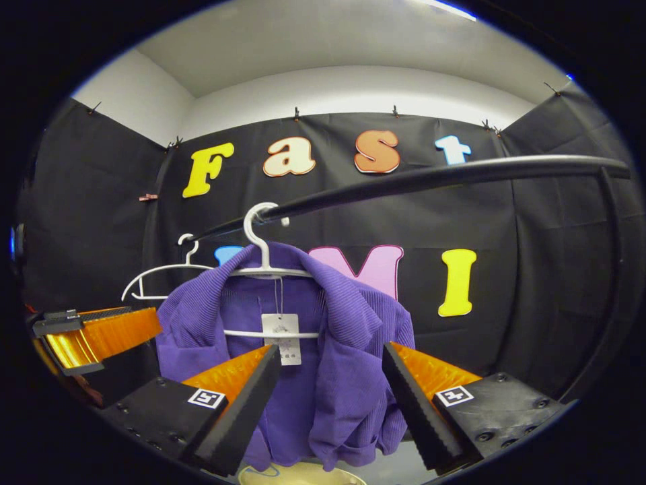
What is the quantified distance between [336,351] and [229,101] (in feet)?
6.997

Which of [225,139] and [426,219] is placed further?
[225,139]

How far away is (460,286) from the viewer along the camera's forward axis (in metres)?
0.663

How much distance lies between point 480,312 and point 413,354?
0.796 m

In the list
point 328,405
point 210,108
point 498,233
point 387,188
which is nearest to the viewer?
point 387,188

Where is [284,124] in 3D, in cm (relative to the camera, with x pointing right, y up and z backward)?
(-19.2, 65.8, -90.4)

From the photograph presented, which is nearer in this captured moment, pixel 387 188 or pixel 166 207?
pixel 387 188

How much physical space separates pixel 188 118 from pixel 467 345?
2703mm

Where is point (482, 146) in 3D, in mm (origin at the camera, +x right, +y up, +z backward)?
(815, 574, -777)

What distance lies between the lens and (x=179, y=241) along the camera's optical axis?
18.94 inches

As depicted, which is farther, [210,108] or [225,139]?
[210,108]

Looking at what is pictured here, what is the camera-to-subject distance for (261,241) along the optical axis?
259 millimetres

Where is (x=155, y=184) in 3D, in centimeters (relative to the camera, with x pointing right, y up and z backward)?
(-95.3, 38.0, -89.9)

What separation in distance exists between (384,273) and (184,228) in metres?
0.885

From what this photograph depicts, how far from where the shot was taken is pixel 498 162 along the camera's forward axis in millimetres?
99

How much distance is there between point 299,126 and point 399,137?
1.557 ft

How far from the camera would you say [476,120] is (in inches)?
37.40

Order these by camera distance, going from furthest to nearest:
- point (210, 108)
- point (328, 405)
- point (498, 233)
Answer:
1. point (210, 108)
2. point (498, 233)
3. point (328, 405)

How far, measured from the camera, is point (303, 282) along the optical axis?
0.867 feet

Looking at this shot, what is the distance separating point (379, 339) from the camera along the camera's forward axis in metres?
0.237

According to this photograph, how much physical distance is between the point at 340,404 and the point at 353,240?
2.012ft

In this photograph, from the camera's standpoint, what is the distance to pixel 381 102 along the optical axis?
1.150 meters

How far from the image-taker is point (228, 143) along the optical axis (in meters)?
0.907
